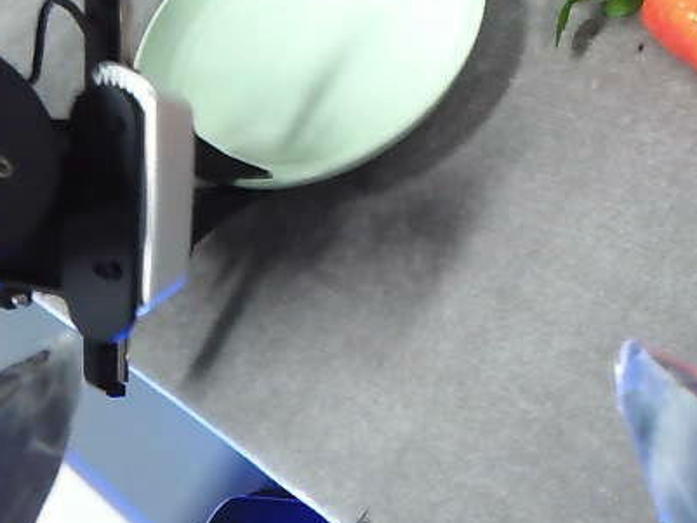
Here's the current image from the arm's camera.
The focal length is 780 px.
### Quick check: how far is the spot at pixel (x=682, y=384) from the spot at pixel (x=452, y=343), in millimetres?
The spot at pixel (x=682, y=384) and the spot at pixel (x=452, y=343) are 230 millimetres apart.

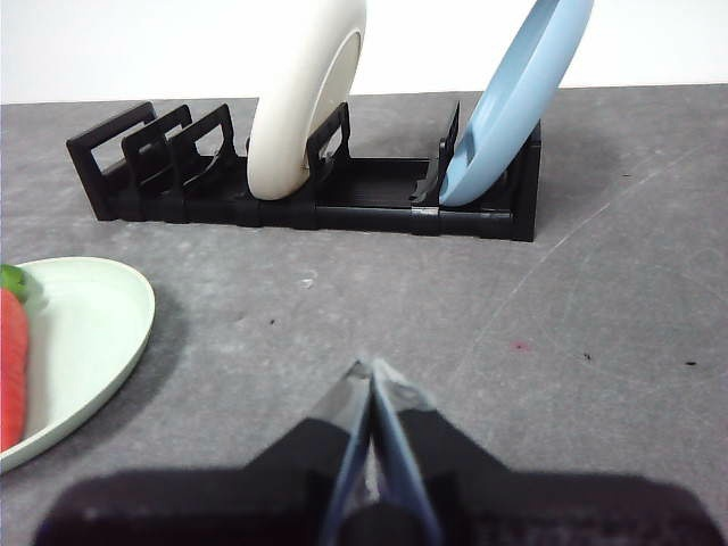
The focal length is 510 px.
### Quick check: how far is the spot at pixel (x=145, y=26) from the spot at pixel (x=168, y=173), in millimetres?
The spot at pixel (x=145, y=26) and the spot at pixel (x=168, y=173) are 395 millimetres apart.

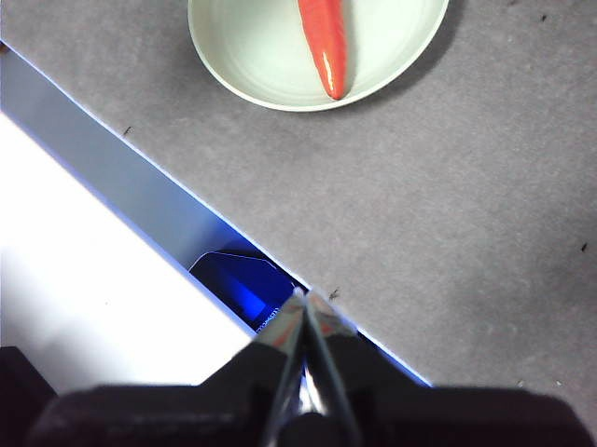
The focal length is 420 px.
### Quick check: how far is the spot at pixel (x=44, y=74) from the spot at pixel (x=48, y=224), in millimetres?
The spot at pixel (x=44, y=74) and the spot at pixel (x=48, y=224) are 142 millimetres apart.

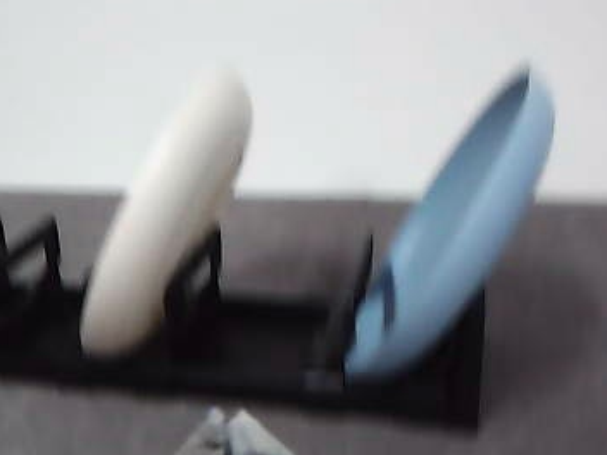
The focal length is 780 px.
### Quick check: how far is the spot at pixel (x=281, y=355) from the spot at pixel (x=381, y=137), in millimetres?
The spot at pixel (x=281, y=355) and the spot at pixel (x=381, y=137) are 352 millimetres apart.

